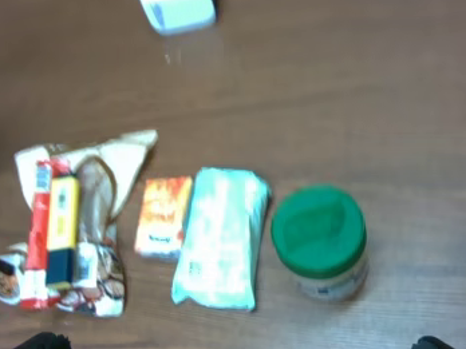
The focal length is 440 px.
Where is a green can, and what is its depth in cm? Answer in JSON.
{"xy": [318, 221], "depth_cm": 30.3}
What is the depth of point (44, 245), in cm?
40.6
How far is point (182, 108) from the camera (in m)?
0.506
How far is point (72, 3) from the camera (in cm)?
68.1
